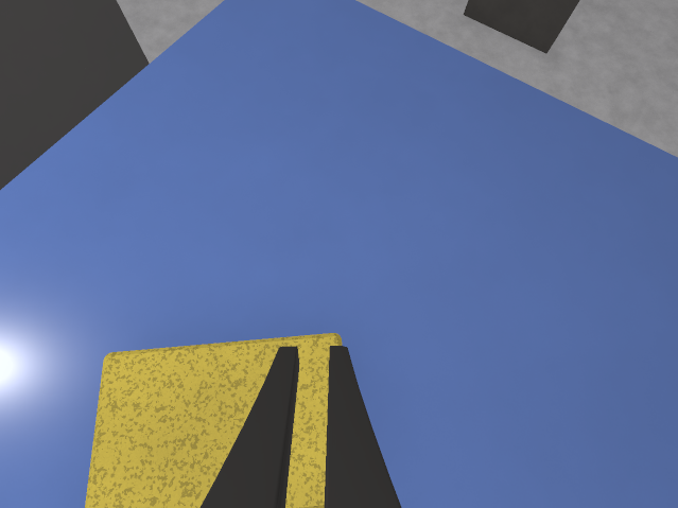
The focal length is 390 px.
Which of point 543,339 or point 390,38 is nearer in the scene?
point 543,339

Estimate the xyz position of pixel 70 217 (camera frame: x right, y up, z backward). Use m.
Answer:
(-0.158, 0.021, -0.229)

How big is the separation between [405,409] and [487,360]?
51 mm

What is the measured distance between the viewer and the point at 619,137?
0.856ft

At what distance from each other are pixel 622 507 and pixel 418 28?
140.0 centimetres

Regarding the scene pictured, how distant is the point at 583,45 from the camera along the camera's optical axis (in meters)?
1.268

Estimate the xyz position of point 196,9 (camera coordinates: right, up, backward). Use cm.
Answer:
(-46.9, 80.8, -128.6)

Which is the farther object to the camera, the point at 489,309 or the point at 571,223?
the point at 571,223

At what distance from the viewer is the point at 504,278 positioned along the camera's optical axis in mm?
222

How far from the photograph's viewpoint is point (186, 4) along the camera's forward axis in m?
1.293

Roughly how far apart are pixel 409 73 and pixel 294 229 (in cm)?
14.5

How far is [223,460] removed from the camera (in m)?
0.163

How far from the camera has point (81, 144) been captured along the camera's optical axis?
0.248 m

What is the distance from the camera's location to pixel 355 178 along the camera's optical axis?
0.244 m

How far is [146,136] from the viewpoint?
25.2 centimetres

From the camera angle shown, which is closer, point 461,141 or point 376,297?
point 376,297

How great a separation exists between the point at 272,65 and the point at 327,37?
0.158 ft

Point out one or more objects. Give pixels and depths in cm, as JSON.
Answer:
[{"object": "sponge", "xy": [198, 420], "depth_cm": 16.9}]
